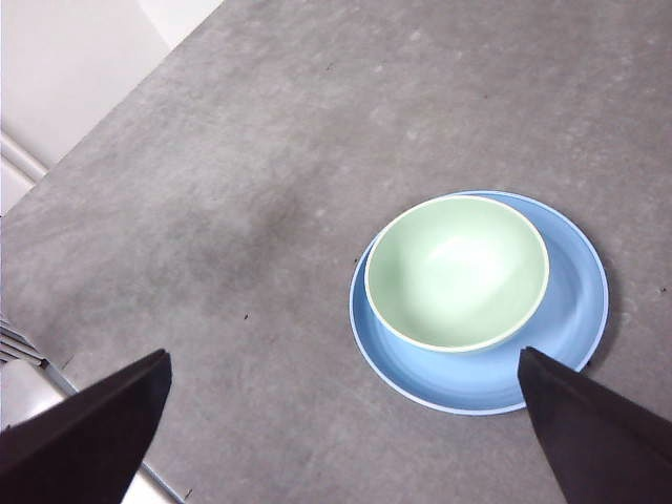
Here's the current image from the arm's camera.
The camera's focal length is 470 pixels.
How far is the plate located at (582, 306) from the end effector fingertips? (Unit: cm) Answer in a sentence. From the fingertips, the distance to the plate comes to 30.6 centimetres.
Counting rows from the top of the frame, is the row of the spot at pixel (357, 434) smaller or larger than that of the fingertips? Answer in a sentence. The row number is larger for the spot at pixel (357, 434).
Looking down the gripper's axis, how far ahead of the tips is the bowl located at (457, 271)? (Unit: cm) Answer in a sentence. The forward distance from the fingertips along the gripper's pointing direction to the bowl is 28.5 centimetres.
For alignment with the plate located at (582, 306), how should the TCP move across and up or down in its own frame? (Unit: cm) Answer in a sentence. The gripper should go 18.3 centimetres to the right and 10.1 centimetres down.
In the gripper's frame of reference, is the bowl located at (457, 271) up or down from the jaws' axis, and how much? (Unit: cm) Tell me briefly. Shift 9.9 centimetres down.
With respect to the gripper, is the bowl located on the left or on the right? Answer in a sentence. Relative to the end effector, the bowl falls on the right.
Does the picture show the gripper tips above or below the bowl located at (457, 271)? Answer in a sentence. The gripper tips appear below the bowl located at (457, 271) in the picture.
